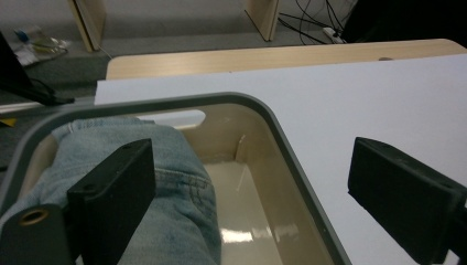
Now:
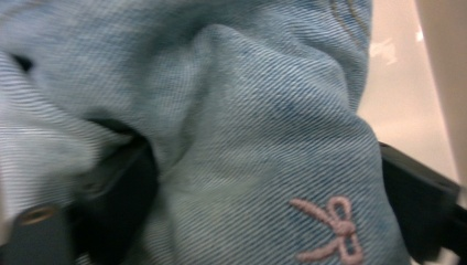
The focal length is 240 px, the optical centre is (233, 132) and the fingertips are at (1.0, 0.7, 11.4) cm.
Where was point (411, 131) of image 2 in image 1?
out of view
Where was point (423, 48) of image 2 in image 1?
[273, 243]
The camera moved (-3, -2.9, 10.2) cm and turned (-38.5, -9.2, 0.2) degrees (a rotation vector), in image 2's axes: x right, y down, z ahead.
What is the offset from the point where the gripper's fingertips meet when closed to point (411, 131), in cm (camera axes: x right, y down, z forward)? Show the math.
In image 1: out of view, so can't triangulate
Depth: about 13.9 cm
Right of the camera = (x - centre x) * depth / focal length = (411 - 233) * 13.9 / 240 = 10.3 cm
Down from the camera = (y - centre y) * depth / focal length = (131 - 132) * 13.9 / 240 = -0.1 cm
From the fingertips = (right, down, depth) - fingertips = (10.3, -0.1, 13.9) - (1.0, 0.7, 11.4) = (9.3, -0.8, 2.5) cm
Between the fingers? no
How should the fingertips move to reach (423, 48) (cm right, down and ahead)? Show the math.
In image 1: (273, 243)
Lens distortion: small
Corrected for the turn = (273, 243) rotated by (38.5, 9.2, -0.2) degrees = (311, 74)
Parallax in x = 311 - 423 = -112 px
Pixels from centre = 311 - 233 = 78 px
Depth = (focal length * move right - pixels from centre * move ahead) / parallax = (240 * (-3) - 78 * 10.2) / (-112) = (-720 - 795.6) / (-112) = -1515.6 / (-112) = 13.5 cm
Right of the camera = (x - centre x) * depth / focal length = (423 - 233) * 13.5 / 240 = 10.7 cm
Down from the camera = (y - centre y) * depth / focal length = (48 - 132) * 13.5 / 240 = -4.7 cm
From the fingertips = (right, down, depth) - fingertips = (10.7, -4.7, 13.5) - (1.0, 0.7, 11.4) = (9.7, -5.4, 2.1) cm
Between the fingers? no
